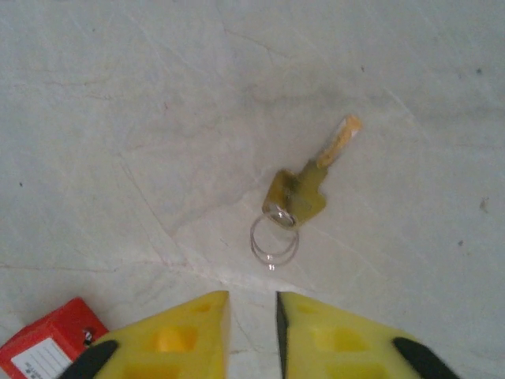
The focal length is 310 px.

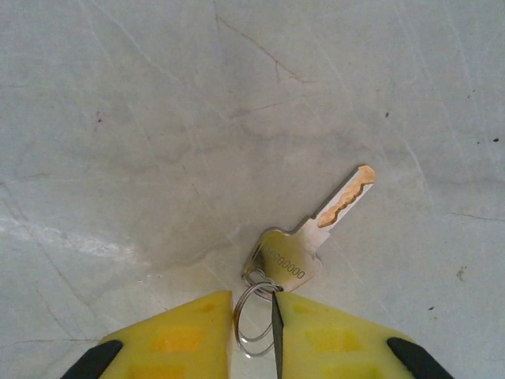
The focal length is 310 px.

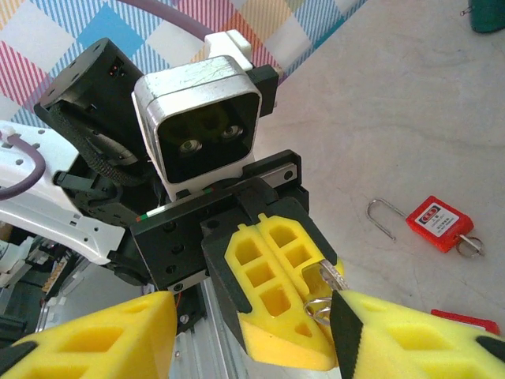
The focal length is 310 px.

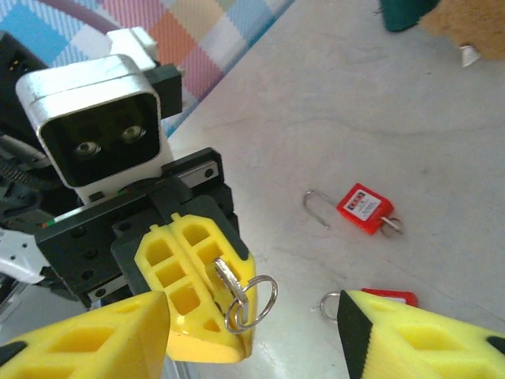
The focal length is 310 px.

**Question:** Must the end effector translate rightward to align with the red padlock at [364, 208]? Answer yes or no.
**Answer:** yes

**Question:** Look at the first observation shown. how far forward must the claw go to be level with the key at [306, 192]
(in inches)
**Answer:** That'd be 1.8 inches.

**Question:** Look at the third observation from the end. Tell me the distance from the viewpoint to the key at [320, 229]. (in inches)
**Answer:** I'd say 3.9 inches.

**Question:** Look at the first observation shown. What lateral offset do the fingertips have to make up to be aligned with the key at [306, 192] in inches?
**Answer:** Roughly 0.9 inches right.

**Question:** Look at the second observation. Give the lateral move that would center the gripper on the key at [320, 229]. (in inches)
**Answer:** 0.8 inches right or so.

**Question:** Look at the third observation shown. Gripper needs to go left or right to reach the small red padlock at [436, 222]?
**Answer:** Right for the small red padlock at [436, 222].

